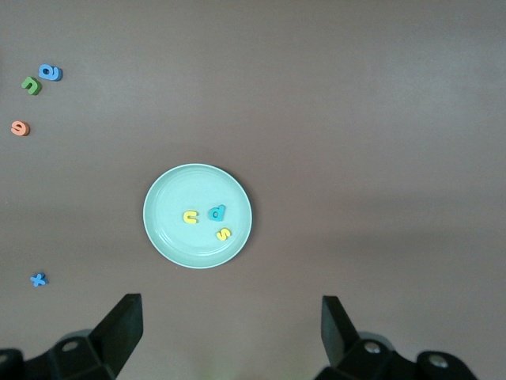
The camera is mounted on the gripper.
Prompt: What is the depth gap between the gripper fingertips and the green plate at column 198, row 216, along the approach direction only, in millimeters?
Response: 411 millimeters forward.

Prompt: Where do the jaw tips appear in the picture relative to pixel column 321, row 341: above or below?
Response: The jaw tips appear above pixel column 321, row 341 in the picture.

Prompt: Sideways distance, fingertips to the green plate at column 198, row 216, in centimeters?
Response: Best guess: 9 centimeters to the left.

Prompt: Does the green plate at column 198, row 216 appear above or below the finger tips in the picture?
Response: The green plate at column 198, row 216 appears above the finger tips in the picture.

